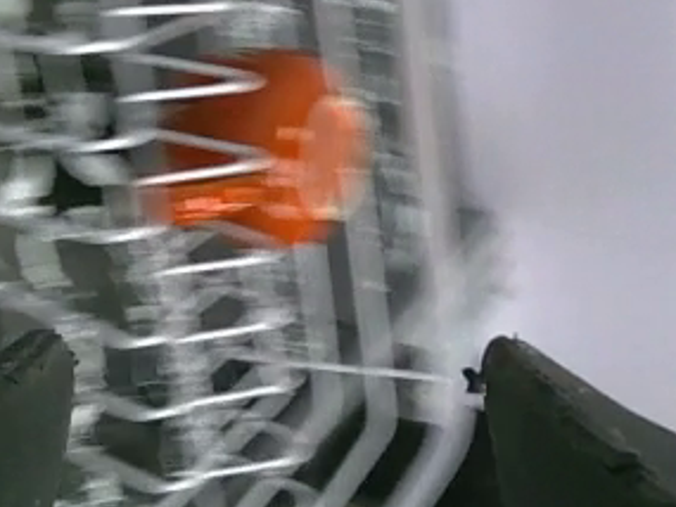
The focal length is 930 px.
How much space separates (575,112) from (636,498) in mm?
721

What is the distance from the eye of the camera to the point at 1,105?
33.8cm

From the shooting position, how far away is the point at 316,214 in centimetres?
36.6

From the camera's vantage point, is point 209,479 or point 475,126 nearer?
point 209,479

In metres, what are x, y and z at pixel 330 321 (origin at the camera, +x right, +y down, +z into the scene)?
(-0.005, 0.043, 0.593)

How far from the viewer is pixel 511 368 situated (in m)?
0.134

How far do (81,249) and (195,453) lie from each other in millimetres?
139

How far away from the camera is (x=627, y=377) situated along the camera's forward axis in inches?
33.88

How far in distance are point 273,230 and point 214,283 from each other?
120 millimetres

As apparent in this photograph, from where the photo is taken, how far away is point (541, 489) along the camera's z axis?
118 millimetres

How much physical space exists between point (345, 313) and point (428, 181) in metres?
0.161

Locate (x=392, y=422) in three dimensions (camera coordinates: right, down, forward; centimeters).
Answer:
(3.7, 11.6, 64.2)

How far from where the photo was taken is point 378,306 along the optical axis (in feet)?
2.139

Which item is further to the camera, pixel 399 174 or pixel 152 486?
pixel 399 174

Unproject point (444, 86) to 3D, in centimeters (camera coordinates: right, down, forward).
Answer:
(9.0, -14.3, 79.1)

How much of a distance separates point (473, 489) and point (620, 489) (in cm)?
48.1

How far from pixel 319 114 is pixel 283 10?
178mm

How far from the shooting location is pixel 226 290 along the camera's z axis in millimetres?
483

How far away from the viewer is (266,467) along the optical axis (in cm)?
53.4

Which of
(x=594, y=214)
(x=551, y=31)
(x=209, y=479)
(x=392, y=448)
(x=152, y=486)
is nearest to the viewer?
(x=152, y=486)

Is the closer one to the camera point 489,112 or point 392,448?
point 392,448

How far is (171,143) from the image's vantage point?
33.7 centimetres

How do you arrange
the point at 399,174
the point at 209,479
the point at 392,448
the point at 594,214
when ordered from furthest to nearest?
the point at 594,214 → the point at 399,174 → the point at 392,448 → the point at 209,479
